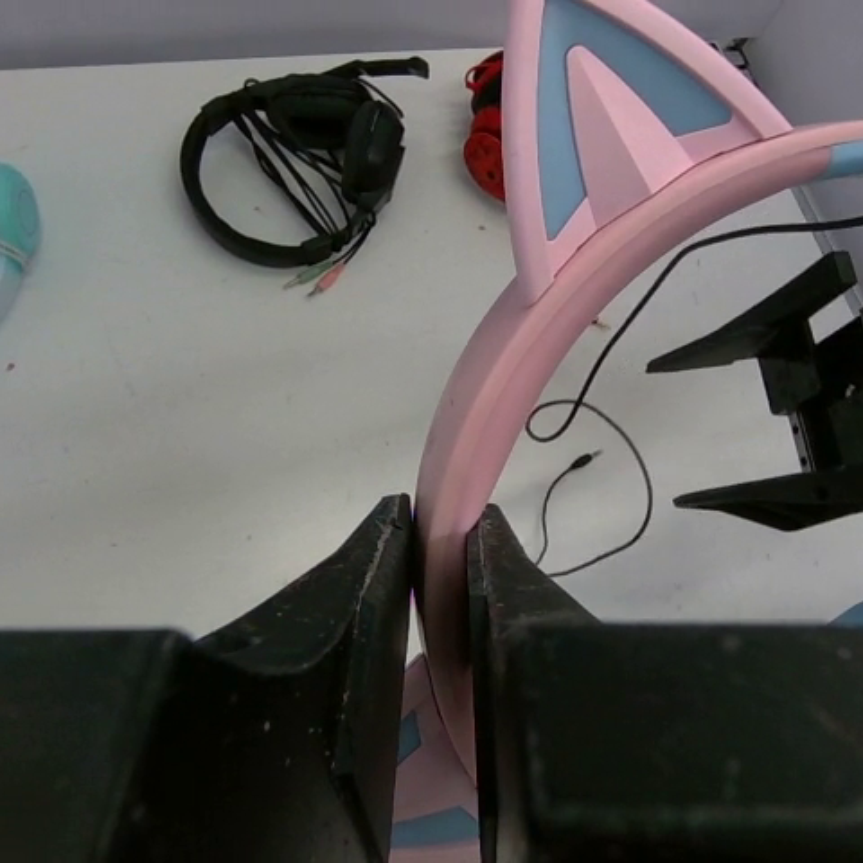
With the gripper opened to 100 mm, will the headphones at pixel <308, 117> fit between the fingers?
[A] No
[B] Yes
A

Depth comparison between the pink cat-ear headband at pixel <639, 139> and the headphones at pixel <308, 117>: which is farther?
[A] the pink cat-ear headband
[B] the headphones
B

